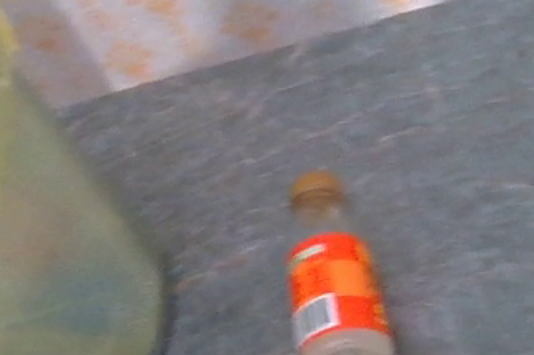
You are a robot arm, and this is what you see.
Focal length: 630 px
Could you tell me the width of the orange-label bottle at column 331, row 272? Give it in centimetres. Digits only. 5.4
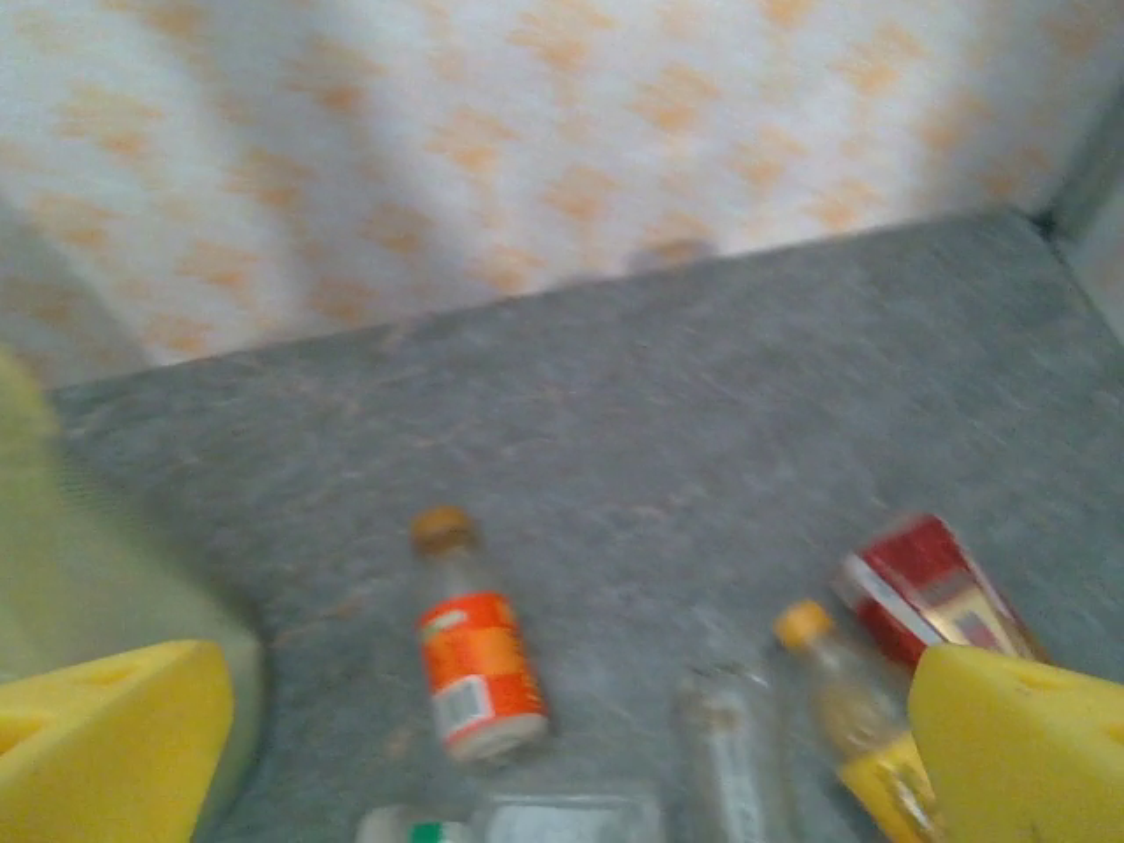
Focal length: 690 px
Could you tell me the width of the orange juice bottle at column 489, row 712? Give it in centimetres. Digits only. 5.6
